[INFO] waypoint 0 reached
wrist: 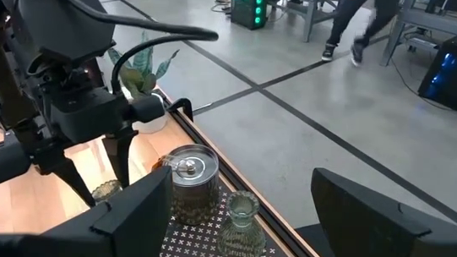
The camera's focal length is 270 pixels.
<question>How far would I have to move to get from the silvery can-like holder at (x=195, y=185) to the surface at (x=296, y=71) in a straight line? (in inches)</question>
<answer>103.8</answer>
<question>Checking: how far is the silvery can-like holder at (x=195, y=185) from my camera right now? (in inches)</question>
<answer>13.4</answer>
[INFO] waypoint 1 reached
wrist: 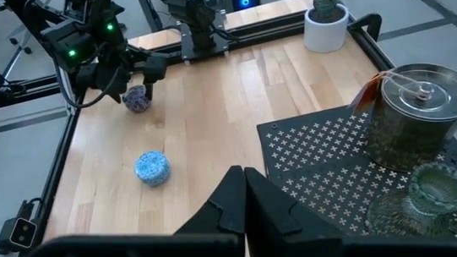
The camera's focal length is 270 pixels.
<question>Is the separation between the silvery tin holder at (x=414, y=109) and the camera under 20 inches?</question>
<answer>Yes</answer>
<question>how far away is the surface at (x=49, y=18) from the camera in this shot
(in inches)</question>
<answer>23.8</answer>
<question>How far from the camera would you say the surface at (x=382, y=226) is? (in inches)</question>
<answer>10.9</answer>
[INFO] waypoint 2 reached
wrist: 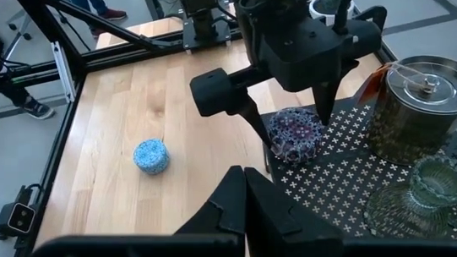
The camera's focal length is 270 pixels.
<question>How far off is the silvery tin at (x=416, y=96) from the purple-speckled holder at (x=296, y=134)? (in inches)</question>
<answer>4.8</answer>
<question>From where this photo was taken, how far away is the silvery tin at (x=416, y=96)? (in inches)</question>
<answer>10.2</answer>
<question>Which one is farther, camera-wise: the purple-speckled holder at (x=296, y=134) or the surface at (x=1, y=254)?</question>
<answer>surface at (x=1, y=254)</answer>
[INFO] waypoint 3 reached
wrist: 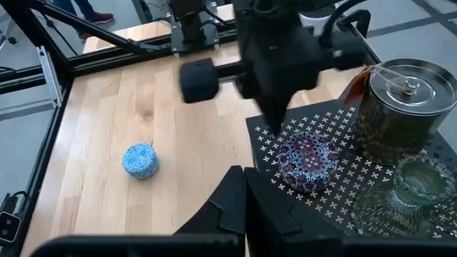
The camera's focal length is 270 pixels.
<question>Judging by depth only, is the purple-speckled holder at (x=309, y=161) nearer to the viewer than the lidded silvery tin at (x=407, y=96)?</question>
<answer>No</answer>
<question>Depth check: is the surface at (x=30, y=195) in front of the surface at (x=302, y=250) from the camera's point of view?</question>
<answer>No</answer>
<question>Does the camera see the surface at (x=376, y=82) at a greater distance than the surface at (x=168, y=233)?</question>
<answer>No</answer>
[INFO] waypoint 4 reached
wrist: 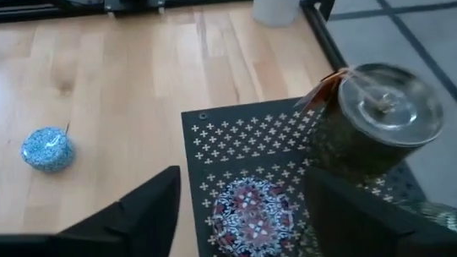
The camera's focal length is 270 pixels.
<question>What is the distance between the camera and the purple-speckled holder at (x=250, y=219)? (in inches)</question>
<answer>8.0</answer>
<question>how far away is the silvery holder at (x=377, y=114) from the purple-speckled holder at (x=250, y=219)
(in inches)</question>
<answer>4.8</answer>
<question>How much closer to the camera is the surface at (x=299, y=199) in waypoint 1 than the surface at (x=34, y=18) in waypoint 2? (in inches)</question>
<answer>11.9</answer>
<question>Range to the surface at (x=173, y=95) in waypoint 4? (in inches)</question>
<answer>18.8</answer>
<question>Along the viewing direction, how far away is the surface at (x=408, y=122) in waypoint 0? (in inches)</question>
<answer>85.0</answer>
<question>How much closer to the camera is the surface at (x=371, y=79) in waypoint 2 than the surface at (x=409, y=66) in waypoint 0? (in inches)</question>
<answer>101.4</answer>
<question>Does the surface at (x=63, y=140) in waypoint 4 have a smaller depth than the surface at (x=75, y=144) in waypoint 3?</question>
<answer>Yes</answer>
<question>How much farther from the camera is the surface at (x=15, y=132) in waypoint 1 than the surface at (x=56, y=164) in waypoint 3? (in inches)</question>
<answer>56.0</answer>
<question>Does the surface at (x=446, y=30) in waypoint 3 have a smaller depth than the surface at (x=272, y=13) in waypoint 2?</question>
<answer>No</answer>
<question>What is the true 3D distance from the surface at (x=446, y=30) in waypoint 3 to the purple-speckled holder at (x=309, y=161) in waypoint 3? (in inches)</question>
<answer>85.8</answer>
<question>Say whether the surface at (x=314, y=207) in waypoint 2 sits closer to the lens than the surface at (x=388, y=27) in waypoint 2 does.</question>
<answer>Yes</answer>
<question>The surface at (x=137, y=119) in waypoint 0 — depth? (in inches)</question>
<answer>12.4</answer>
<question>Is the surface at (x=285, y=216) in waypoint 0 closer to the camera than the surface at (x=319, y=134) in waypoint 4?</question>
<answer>No</answer>
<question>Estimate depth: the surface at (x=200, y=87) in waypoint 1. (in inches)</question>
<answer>26.2</answer>
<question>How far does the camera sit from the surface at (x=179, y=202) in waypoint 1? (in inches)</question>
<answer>18.9</answer>
